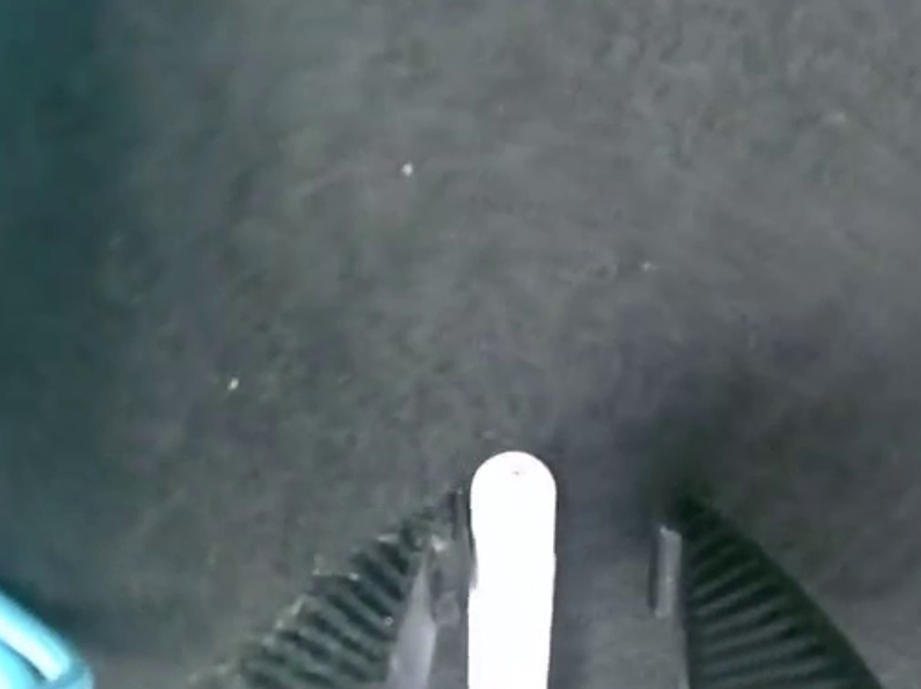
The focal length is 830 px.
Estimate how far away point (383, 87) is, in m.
0.10
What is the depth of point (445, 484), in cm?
13.0
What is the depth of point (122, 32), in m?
0.10
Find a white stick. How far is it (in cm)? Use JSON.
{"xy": [508, 596], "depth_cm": 13.8}
